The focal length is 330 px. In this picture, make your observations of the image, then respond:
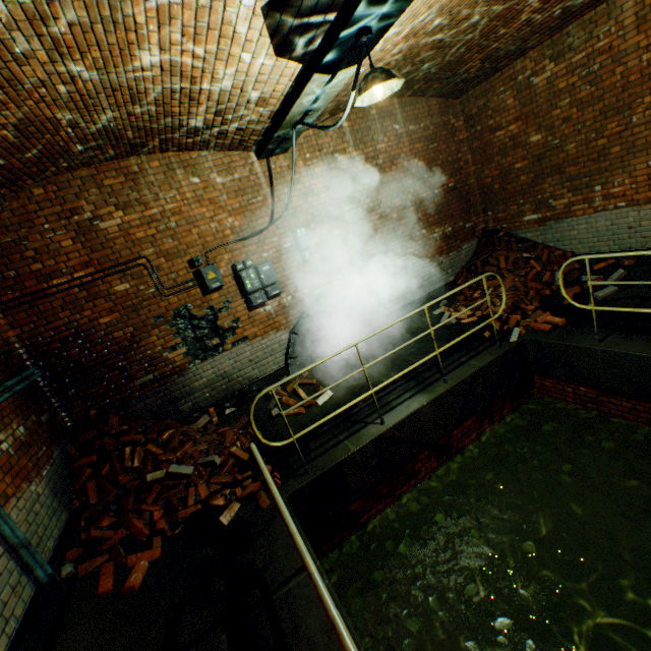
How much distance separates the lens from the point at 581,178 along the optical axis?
19.4ft

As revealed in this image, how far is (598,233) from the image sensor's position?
19.8ft

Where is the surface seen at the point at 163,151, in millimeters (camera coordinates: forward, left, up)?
(4984, 2484, 2671)

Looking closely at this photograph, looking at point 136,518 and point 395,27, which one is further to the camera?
point 136,518

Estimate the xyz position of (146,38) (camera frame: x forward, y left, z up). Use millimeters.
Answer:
(2699, 1480, 2383)

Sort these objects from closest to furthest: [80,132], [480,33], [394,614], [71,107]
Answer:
1. [71,107]
2. [394,614]
3. [80,132]
4. [480,33]

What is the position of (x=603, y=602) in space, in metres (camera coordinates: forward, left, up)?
(5.69, -4.86, -4.84)

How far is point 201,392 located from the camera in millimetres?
5695

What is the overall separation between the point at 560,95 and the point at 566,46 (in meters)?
0.67

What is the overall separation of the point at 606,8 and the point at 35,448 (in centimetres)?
983

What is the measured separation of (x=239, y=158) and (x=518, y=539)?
8.70 meters

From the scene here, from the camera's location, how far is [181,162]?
17.0ft

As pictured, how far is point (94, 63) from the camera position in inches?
111

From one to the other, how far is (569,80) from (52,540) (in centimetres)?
973

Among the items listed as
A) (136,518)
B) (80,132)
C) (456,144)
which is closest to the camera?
(80,132)

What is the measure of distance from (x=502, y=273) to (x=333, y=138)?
4.51 meters

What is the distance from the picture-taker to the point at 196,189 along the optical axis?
532 centimetres

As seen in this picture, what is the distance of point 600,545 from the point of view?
6.08 m

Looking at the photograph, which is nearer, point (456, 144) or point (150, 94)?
point (150, 94)

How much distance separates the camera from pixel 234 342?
19.1ft

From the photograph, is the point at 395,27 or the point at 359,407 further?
the point at 359,407

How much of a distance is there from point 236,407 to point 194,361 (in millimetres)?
1095

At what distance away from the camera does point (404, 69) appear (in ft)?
17.6
